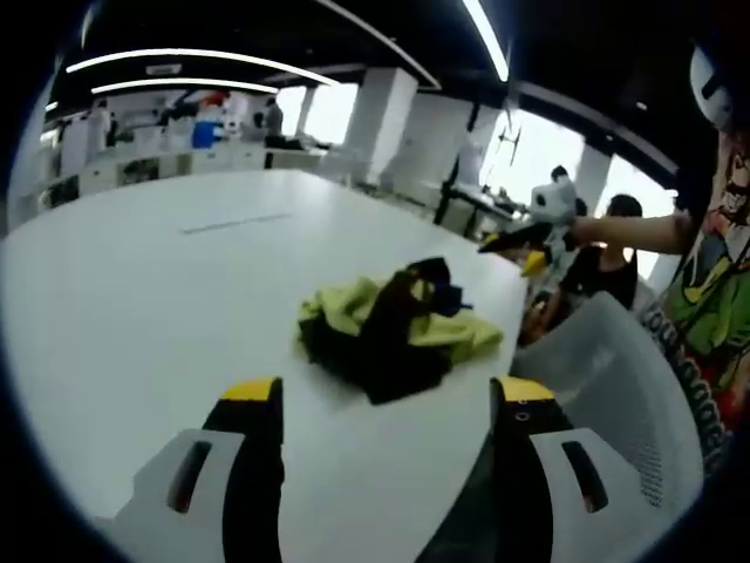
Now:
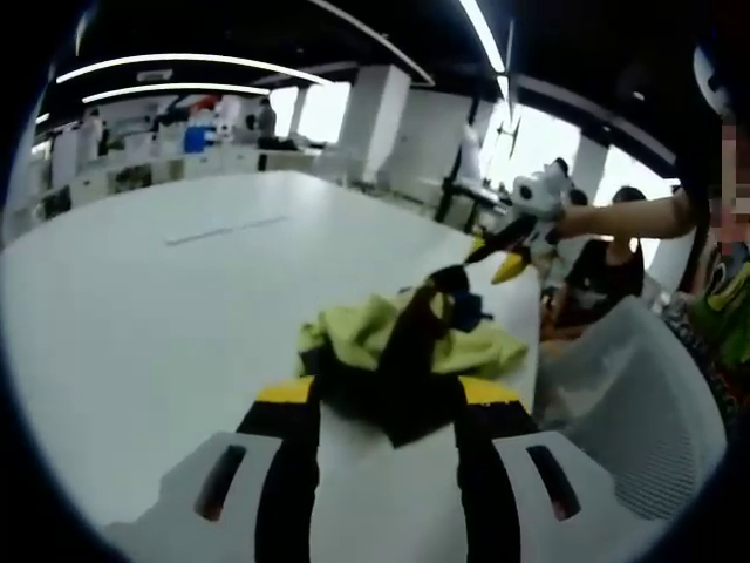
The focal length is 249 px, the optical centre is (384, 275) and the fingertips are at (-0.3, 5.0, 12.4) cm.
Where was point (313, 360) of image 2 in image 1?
[309, 328]
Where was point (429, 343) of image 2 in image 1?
[407, 319]
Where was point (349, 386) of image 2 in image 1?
[337, 352]
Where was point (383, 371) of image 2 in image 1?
[364, 337]
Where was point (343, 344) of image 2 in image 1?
[334, 313]
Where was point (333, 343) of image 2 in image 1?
[326, 313]
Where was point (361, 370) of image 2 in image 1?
[347, 335]
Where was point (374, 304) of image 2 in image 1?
[360, 284]
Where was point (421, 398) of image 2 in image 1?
[398, 364]
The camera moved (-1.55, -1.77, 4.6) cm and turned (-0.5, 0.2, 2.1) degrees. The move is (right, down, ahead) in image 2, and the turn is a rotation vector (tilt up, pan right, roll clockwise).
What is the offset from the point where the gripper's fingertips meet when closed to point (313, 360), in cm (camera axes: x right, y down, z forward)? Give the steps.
In image 1: (309, 328)
Lens distortion: too large to triangulate
Depth by eye ≈ 19.5 cm
Right of the camera ≈ -6.0 cm
Down from the camera ≈ 7.1 cm
Offset = (right, down, depth) − fingertips = (-6.0, 7.1, 19.5) − (-0.3, 5.0, 12.4) = (-5.7, 2.1, 7.1) cm
Is that point where the fingertips would close? no
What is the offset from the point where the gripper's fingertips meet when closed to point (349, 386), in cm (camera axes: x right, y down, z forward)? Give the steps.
In image 1: (337, 352)
Lens distortion: too large to triangulate
Depth by eye ≈ 20.0 cm
Right of the camera ≈ -3.0 cm
Down from the camera ≈ 9.6 cm
Offset = (right, down, depth) − fingertips = (-3.0, 9.6, 20.0) − (-0.3, 5.0, 12.4) = (-2.7, 4.6, 7.6) cm
Is that point where the fingertips would close? no
